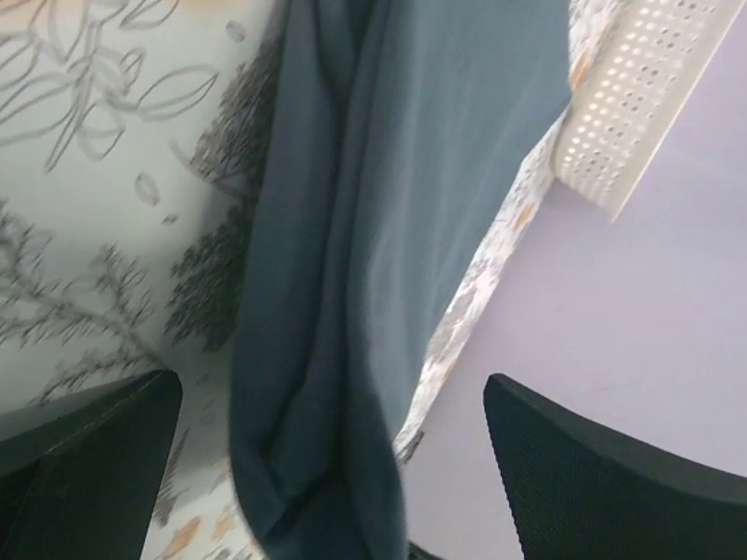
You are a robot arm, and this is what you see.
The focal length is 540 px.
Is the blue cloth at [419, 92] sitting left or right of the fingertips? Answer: Right
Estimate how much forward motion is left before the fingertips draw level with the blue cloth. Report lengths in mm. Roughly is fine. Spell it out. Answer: Forty-six millimetres
